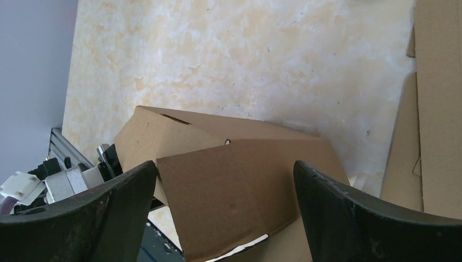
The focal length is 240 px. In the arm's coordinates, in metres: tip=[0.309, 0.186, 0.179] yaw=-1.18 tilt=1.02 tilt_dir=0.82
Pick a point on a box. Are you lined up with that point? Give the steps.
Box: pixel (225, 158)
Where the gripper would land, going straight down: (224, 165)
Gap right in the picture ≈ 0.016 m
Gap up in the picture ≈ 0.007 m
Picture right, in the arm's axes = (cos(yaw), sin(yaw)) = (cos(-1.18), sin(-1.18)) = (0.381, -0.925)
Picture up, in the arm's axes = (-sin(yaw), cos(yaw)) = (0.925, 0.381)
Move = gap right · picture right + gap up · picture up = 0.016 · (0.381, -0.925) + 0.007 · (0.925, 0.381) = (0.013, -0.012) m
Goal = tip + move = (0.309, 0.186) + (0.013, -0.012) = (0.322, 0.174) m
Length of the move = √(0.013² + (-0.012)²) = 0.018 m
Lined up (within 0.02 m)? 0.018 < 0.02, so yes
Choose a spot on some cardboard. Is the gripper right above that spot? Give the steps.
Cardboard: pixel (437, 15)
Where the gripper would land, going straight down: (224, 165)
Gap right in the picture ≈ 0.123 m
Gap up in the picture ≈ 0.125 m
Picture right, in the arm's axes = (cos(yaw), sin(yaw)) = (cos(-1.18), sin(-1.18)) = (0.381, -0.925)
Picture up, in the arm's axes = (-sin(yaw), cos(yaw)) = (0.925, 0.381)
Move = gap right · picture right + gap up · picture up = 0.123 · (0.381, -0.925) + 0.125 · (0.925, 0.381) = (0.162, -0.066) m
Goal = tip + move = (0.309, 0.186) + (0.162, -0.066) = (0.471, 0.120) m
Length of the move = √(0.162² + (-0.066)²) = 0.175 m
Lined up (within 0.02 m)? 0.175 ≥ 0.02, so no
